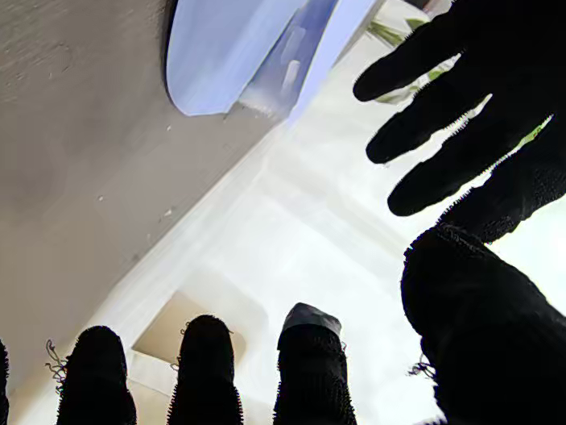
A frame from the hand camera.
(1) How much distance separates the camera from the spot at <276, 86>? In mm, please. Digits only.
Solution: 377
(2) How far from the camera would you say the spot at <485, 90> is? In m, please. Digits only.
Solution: 0.236
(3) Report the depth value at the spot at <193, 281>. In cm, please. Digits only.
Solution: 58.1
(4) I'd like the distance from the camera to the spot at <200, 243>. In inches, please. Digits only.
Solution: 23.9
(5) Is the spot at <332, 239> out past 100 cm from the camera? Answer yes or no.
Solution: No
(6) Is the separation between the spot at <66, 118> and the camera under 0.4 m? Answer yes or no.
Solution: Yes
